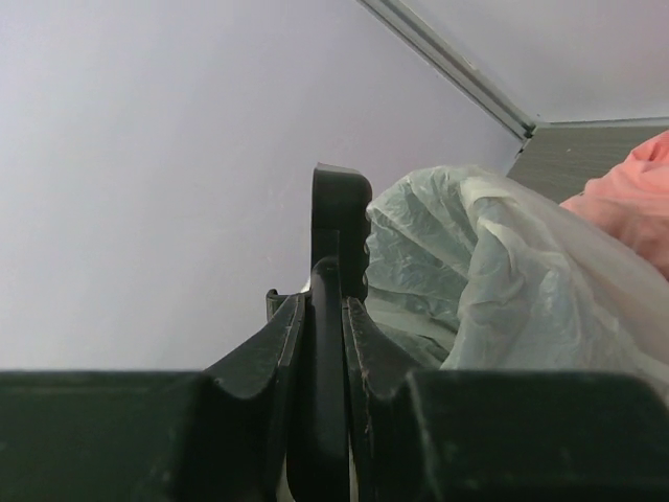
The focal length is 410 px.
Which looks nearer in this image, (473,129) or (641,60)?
(641,60)

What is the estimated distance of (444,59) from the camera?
65.5cm

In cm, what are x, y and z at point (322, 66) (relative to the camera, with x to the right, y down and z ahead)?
(-1.0, -29.4, 63.4)

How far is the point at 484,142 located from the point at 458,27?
0.211 metres

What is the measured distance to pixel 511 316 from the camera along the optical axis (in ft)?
0.686

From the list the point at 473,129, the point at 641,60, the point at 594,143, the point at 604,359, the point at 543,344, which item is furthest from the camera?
the point at 473,129

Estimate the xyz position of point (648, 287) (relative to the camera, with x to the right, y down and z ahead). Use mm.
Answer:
(220, 22, 279)

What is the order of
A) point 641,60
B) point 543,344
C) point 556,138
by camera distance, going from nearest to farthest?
point 543,344 → point 641,60 → point 556,138

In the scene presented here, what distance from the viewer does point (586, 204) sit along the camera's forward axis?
0.420 m

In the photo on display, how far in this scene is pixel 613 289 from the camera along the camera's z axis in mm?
264

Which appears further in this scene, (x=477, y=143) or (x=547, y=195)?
(x=477, y=143)

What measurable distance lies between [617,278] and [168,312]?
2.032ft

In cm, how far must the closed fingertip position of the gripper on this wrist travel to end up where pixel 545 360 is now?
13.0

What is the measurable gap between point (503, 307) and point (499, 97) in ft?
1.954

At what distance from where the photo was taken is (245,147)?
2.100 ft

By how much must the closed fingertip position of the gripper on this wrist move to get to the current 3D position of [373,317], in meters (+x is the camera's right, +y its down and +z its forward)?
(0.046, 0.043, 0.255)

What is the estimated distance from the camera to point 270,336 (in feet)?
0.336

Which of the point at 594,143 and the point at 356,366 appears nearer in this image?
the point at 356,366

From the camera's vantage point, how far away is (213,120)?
0.619 meters

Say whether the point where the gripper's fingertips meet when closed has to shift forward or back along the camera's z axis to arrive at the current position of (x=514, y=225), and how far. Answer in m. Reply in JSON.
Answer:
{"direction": "forward", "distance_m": 0.081}

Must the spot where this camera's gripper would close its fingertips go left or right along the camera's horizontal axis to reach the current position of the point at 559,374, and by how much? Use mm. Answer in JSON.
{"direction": "right", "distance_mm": 21}

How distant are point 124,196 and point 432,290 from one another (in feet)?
1.573

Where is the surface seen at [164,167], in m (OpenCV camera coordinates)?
(-0.250, -0.134, 0.622)

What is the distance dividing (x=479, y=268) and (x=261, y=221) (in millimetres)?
503

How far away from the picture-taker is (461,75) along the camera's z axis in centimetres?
67.0

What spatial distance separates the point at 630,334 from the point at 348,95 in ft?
1.711

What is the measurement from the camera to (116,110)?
58.8cm
